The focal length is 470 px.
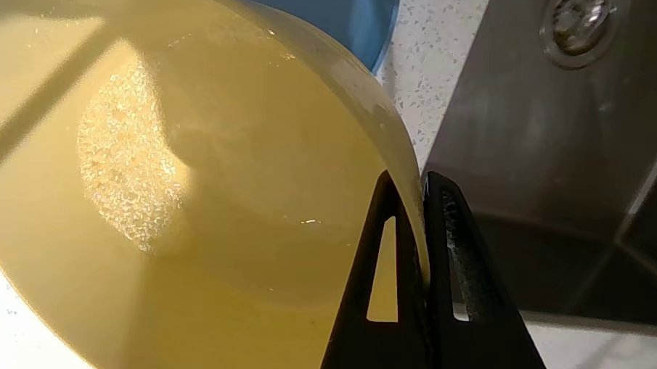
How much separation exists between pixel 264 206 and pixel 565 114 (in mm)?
588

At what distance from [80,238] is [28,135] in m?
0.04

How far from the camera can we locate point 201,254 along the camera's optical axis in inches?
7.15

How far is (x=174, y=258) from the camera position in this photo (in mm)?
181

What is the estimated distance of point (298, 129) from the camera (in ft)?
0.50

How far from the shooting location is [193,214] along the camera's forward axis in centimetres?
17.7

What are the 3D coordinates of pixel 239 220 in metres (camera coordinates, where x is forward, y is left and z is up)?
(0.175, 0.032, -0.013)

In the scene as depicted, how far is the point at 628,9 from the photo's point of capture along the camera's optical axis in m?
0.59

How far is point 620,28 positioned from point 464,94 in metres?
0.23

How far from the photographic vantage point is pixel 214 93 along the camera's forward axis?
15.7 cm

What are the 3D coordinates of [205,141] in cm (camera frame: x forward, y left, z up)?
(16.6, 4.1, 1.5)

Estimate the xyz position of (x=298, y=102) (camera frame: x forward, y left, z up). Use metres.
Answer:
(0.150, 0.009, 0.025)

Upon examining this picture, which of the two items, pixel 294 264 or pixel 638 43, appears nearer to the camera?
pixel 294 264

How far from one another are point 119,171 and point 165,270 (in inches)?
1.55

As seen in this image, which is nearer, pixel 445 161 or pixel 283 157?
pixel 283 157

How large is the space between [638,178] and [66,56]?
0.79 m

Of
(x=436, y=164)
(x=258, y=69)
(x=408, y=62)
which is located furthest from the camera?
(x=436, y=164)

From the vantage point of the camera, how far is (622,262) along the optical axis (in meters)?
0.63

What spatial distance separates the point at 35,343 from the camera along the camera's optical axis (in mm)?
304

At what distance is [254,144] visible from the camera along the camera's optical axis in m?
0.16

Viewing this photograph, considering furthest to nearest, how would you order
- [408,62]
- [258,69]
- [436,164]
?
1. [436,164]
2. [408,62]
3. [258,69]

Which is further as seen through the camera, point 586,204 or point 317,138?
point 586,204

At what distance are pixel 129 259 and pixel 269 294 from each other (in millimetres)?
51
